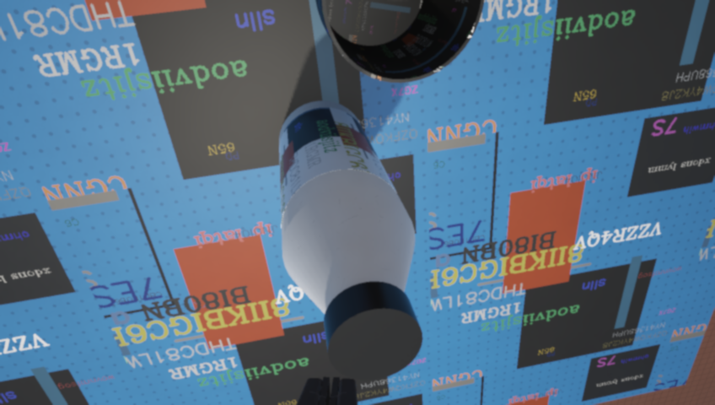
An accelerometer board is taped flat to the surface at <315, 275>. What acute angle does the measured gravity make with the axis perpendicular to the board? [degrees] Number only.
67
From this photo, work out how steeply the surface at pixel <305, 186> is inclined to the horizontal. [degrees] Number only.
90
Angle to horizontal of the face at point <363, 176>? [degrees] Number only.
90
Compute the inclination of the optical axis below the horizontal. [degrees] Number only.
60
